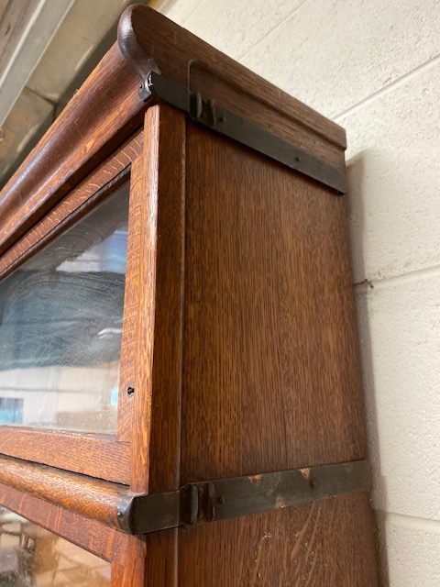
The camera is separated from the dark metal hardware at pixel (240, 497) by 71 centimetres.
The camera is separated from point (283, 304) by 82 centimetres.
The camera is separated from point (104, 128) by 83 centimetres.
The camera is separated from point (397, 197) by 91 centimetres.
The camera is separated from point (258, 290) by 79 centimetres.
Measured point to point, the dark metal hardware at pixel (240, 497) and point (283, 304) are 22 centimetres apart.
